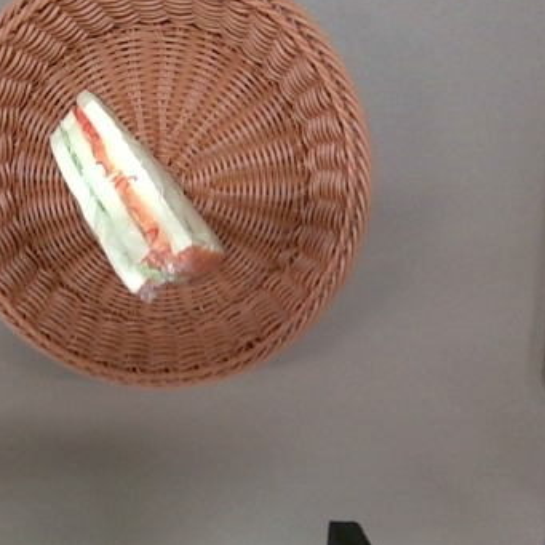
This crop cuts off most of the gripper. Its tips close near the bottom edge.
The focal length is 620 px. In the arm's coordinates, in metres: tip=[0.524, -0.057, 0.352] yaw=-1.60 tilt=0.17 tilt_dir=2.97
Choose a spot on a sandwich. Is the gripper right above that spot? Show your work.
Sandwich: pixel (131, 197)
Going straight down, the gripper lands at: (188, 252)
Error right in the image ≈ -0.032 m
Error up in the image ≈ 0.055 m
Image right, in the arm's axes = (cos(yaw), sin(yaw)) = (cos(-1.60), sin(-1.60)) = (-0.029, -1.000)
Image up, in the arm's axes = (-sin(yaw), cos(yaw)) = (1.000, -0.029)
Move = error right × image right + error up × image up = -0.032 × (-0.029, -1.000) + 0.055 × (1.000, -0.029) = (0.056, 0.030) m
Target = tip + move = (0.524, -0.057) + (0.056, 0.030) = (0.580, -0.027) m
Length of the move = √(0.056² + 0.030²) = 0.064 m
Lined up (within 0.02 m)? 0.064 ≥ 0.02, so no
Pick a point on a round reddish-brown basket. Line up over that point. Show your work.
Round reddish-brown basket: pixel (304, 259)
Going straight down, the gripper lands at: (188, 252)
Error right in the image ≈ 0.087 m
Error up in the image ≈ -0.001 m
Image right, in the arm's axes = (cos(yaw), sin(yaw)) = (cos(-1.60), sin(-1.60)) = (-0.029, -1.000)
Image up, in the arm's axes = (-sin(yaw), cos(yaw)) = (1.000, -0.029)
Move = error right × image right + error up × image up = 0.087 × (-0.029, -1.000) + (-0.001) × (1.000, -0.029) = (-0.004, -0.087) m
Target = tip + move = (0.524, -0.057) + (-0.004, -0.087) = (0.520, -0.144) m
Length of the move = √((-0.004)² + (-0.087)²) = 0.087 m
Lined up to begin with (within 0.02 m)? 0.087 ≥ 0.02, so no
